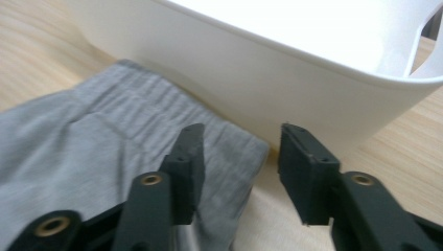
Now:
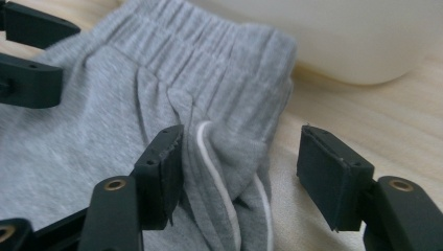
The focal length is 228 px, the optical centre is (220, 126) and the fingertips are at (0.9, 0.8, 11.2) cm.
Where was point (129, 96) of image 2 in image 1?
[112, 169]
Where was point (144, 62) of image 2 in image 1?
[129, 135]
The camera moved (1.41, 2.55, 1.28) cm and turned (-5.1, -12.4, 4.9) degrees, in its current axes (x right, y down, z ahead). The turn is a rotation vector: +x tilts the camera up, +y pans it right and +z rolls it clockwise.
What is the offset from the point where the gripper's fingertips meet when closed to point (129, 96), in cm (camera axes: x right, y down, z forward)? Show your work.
Match in image 1: (112, 169)
Lens distortion: small
Without the rotation = (112, 169) rotated by (5.1, 12.4, -4.9) degrees = (171, 152)
Parallax in y = 152 - 96 = 56 px
Pixels from centre = 152 - 126 = 26 px
Depth = (focal length * move down - pixels from centre * move ahead) / parallax = (228 * 2.55 - 26 * 1.28) / 56 = (581.4 - 33.28) / 56 = 548.12 / 56 = 9.8 cm
Right of the camera = (x - centre x) * depth / focal length = (129 - 220) * 9.8 / 228 = -3.9 cm
Down from the camera = (y - centre y) * depth / focal length = (96 - 126) * 9.8 / 228 = -1.3 cm
Offset = (right, down, depth) - fingertips = (-3.9, -1.3, 9.8) - (0.9, 0.8, 11.2) = (-4.8, -2.1, -1.4) cm
Between the fingers? no
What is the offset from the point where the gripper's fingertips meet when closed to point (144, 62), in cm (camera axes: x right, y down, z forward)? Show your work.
Match in image 1: (129, 135)
Lens distortion: small
Without the rotation = (129, 135) rotated by (5.1, 12.4, -4.9) degrees = (183, 120)
Parallax in y = 120 - 62 = 58 px
Pixels from centre = 120 - 126 = -6 px
Depth = (focal length * move down - pixels from centre * move ahead) / parallax = (228 * 2.55 - (-6) * 1.28) / 58 = (581.4 - (-7.68)) / 58 = 589.08 / 58 = 10.2 cm
Right of the camera = (x - centre x) * depth / focal length = (144 - 220) * 10.2 / 228 = -3.4 cm
Down from the camera = (y - centre y) * depth / focal length = (62 - 126) * 10.2 / 228 = -2.9 cm
Offset = (right, down, depth) - fingertips = (-3.4, -2.9, 10.2) - (0.9, 0.8, 11.2) = (-4.3, -3.7, -1.0) cm
Between the fingers? no
